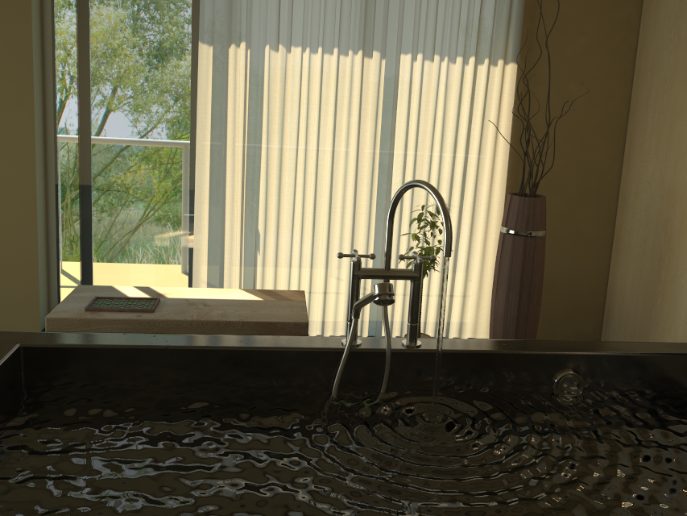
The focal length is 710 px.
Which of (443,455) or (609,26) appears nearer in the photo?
(443,455)

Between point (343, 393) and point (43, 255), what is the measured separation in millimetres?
2760

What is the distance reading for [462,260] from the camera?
4.14m

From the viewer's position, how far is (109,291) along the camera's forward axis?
3489mm

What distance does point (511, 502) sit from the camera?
1.41 metres

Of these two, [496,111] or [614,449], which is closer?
[614,449]

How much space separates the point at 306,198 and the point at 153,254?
972mm

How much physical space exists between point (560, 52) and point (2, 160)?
10.2ft

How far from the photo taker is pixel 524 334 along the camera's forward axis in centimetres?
345

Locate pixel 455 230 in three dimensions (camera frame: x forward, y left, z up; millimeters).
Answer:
(4102, -646, 161)

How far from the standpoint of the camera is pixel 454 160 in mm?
3984

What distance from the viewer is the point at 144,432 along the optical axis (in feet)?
5.34

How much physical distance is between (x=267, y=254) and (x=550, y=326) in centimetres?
176

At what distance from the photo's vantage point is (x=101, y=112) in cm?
397

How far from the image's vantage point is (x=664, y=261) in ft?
12.0

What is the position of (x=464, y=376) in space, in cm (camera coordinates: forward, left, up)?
(192, -32, -32)

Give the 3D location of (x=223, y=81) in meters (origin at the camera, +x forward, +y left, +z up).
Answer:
(3.79, 0.64, 0.94)

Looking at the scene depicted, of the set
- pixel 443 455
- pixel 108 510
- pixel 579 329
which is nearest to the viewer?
pixel 108 510

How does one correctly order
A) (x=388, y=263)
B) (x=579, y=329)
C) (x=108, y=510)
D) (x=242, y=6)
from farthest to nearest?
(x=579, y=329), (x=242, y=6), (x=388, y=263), (x=108, y=510)

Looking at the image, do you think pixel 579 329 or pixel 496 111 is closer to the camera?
pixel 496 111

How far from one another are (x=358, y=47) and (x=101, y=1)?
4.62ft

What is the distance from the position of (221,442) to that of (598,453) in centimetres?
85

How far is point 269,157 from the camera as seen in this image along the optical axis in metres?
3.89
